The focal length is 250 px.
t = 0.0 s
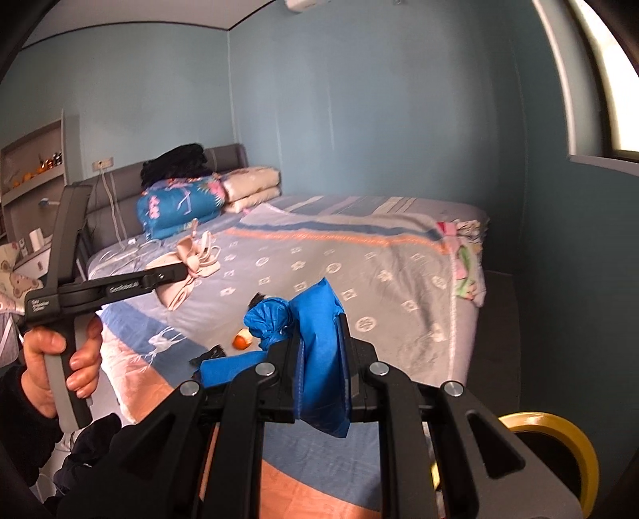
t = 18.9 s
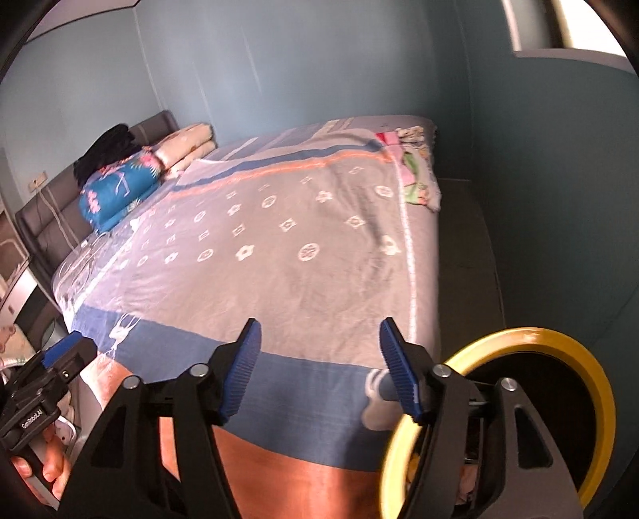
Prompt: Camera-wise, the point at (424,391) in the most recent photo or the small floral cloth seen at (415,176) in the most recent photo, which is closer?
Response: the point at (424,391) in the most recent photo

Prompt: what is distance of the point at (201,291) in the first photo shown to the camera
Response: ~0.728 metres

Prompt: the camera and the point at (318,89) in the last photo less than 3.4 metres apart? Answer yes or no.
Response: yes

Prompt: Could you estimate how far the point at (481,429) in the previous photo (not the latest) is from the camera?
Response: ~0.047 metres

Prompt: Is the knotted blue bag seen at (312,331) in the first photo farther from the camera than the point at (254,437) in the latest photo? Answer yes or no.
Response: no

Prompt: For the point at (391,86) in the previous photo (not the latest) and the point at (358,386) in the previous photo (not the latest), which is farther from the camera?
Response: the point at (391,86) in the previous photo (not the latest)

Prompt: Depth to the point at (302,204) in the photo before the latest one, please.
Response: ~1.806 metres

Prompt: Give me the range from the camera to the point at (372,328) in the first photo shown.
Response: ~0.497 metres

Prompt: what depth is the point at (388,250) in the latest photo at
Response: ~0.406 metres

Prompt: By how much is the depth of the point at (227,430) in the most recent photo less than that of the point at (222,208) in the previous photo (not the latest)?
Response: 1.637 metres

